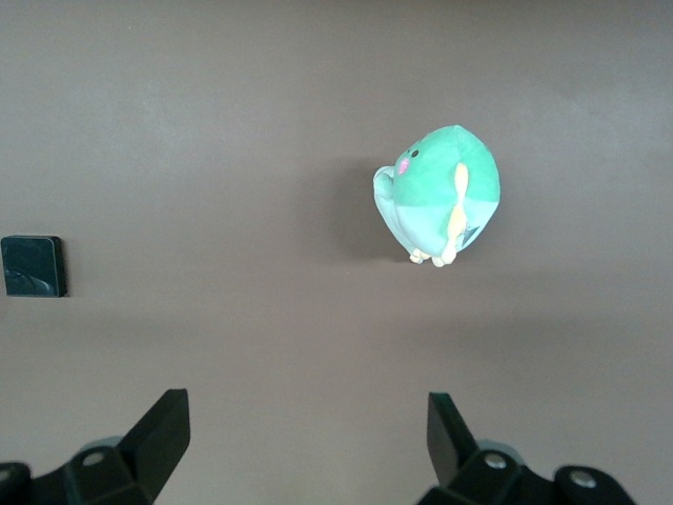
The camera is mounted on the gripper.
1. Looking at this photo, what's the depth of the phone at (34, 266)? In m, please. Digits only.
0.547
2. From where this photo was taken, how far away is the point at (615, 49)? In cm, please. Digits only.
51.5
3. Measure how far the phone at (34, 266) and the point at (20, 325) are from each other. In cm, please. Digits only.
10.1
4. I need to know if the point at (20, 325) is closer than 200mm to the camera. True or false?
false
